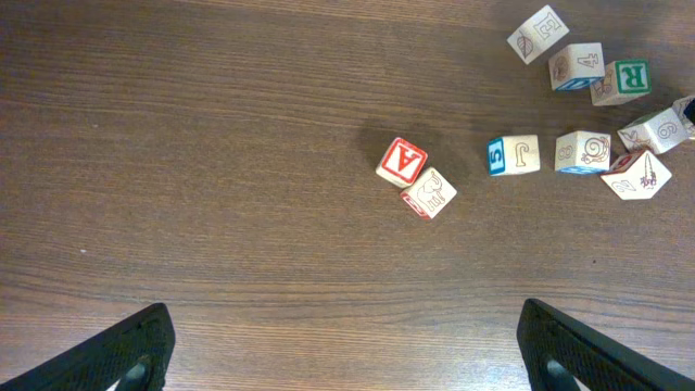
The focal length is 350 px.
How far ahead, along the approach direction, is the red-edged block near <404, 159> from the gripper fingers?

Approx. 20.0 centimeters.

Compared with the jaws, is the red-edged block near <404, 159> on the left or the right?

Right.

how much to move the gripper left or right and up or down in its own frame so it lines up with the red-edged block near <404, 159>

Right: 4.6 centimeters / down: 2.7 centimeters.

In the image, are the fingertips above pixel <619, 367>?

Yes.

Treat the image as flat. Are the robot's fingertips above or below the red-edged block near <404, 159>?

Below.

